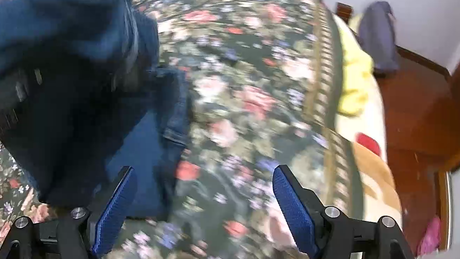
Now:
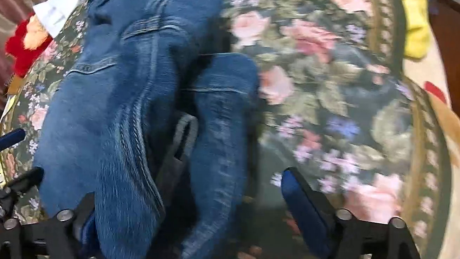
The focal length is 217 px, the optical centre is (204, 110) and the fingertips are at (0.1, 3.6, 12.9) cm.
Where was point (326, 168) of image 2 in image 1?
[255, 191]
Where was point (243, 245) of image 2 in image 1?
[193, 239]
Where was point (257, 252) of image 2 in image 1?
[204, 246]
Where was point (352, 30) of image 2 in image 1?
[292, 93]
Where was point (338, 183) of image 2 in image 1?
[263, 202]
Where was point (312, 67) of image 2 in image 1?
[252, 122]
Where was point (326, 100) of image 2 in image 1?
[259, 146]
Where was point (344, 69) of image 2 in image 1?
[275, 125]
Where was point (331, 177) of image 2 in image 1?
[257, 198]
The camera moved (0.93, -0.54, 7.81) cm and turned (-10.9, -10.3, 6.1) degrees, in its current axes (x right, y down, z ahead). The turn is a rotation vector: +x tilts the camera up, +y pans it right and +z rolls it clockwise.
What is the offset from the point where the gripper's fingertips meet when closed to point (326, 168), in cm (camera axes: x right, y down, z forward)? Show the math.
Same point in image 1: (255, 191)
Lens distortion: too large to triangulate
Estimated depth ≈ 14.5 cm
Right of the camera ≈ 9.5 cm
Down from the camera ≈ 4.5 cm
From the fingertips = (right, down, depth) − fingertips = (9.5, 4.5, 14.5) − (0.1, 3.6, 12.9) = (9.4, 0.9, 1.6) cm
Is that point where the fingertips would close? no
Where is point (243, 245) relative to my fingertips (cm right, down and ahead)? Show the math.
Same point in image 1: (193, 239)
Lens distortion: large, but it mostly cancels out here
With the camera's turn undone = (193, 239) rotated by (10.9, 10.3, -6.1) degrees = (242, 188)
Shift in y = 188 − 245 = -57 px
Pixels from centre = 188 − 110 = 78 px
Depth = (focal length × move down − pixels from centre × move ahead) ÷ shift = (217 × (-0.54) − 78 × 7.81) ÷ (-57) = (-117.18 − 609.18) ÷ (-57) = -726.36 ÷ (-57) = 12.7 cm
Right of the camera ≈ 2.7 cm
Down from the camera ≈ 9.3 cm
From the fingertips = (right, down, depth) − fingertips = (2.7, 9.3, 12.7) − (0.1, 3.6, 12.9) = (2.6, 5.7, -0.2) cm
Is that point where the fingertips would close? no
